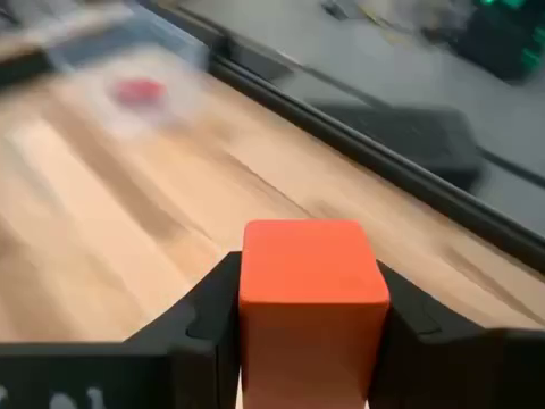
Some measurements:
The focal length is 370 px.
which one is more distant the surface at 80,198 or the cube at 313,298 The surface at 80,198 is deeper.
